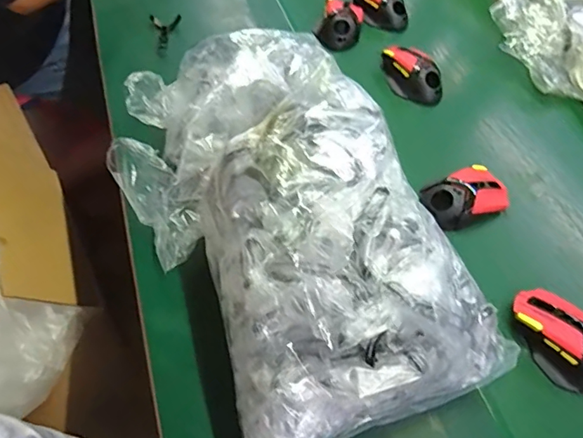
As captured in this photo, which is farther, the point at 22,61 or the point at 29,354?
the point at 22,61

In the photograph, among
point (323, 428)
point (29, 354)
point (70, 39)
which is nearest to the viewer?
point (323, 428)

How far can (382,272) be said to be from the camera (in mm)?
406

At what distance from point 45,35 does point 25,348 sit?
0.620 m

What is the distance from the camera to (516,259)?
1.885ft

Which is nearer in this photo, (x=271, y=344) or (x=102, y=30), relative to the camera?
(x=271, y=344)

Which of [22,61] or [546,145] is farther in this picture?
[22,61]

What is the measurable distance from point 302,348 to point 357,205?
125 millimetres

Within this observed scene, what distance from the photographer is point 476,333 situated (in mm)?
424

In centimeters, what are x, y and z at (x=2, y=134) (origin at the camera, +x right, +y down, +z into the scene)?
(-54.9, -16.1, 91.1)

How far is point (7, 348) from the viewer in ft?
2.205

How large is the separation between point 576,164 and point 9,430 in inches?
30.57

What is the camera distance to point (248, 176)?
432 mm

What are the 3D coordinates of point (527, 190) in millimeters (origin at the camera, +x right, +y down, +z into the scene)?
(307, -37, 630)

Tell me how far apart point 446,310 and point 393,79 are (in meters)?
0.433

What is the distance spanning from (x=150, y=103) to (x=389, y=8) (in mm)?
417

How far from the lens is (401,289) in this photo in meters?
0.388

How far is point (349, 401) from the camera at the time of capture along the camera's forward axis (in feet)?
1.251

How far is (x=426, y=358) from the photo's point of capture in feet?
1.257

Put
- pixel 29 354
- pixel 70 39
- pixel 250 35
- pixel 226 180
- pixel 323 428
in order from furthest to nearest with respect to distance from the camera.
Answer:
pixel 70 39 → pixel 29 354 → pixel 250 35 → pixel 226 180 → pixel 323 428

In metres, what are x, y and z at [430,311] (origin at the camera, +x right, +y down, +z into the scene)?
(0.110, 0.074, 0.384)

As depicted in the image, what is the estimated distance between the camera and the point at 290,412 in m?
0.372

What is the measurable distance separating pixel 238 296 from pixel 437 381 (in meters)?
0.180
